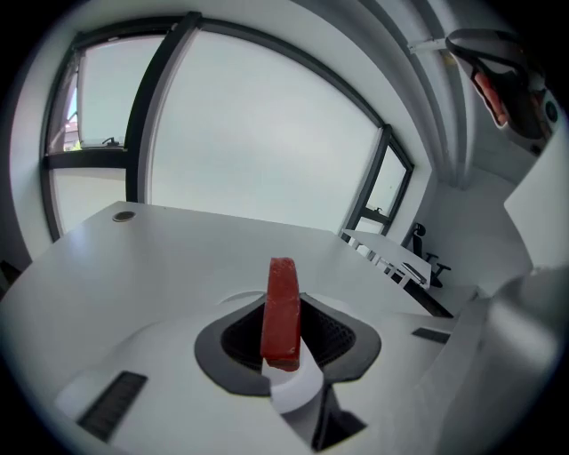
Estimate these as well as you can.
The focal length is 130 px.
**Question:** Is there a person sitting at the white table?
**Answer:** No, nobody is sitting at the table.

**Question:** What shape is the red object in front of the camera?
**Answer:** It is a long rectangular block.

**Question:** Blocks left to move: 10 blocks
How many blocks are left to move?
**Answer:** There are 10 blocks left to move.

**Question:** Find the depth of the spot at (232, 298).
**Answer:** About 19.2 cm

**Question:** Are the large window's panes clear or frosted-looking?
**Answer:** The large window's pane looks frosted or covered, so you can't see through it.

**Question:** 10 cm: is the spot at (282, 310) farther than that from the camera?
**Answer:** No

